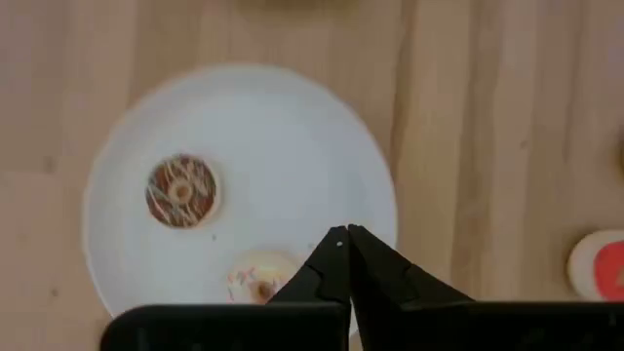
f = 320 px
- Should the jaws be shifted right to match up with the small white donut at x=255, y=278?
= No
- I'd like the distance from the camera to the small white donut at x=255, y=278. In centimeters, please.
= 20.7
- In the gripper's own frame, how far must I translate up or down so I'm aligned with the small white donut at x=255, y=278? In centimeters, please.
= down 7.7
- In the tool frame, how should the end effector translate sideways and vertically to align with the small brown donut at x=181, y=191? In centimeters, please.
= left 9.5 and down 2.1
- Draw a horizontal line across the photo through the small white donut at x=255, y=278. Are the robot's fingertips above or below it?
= Above
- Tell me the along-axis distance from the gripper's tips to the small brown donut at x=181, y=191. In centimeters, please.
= 8.8
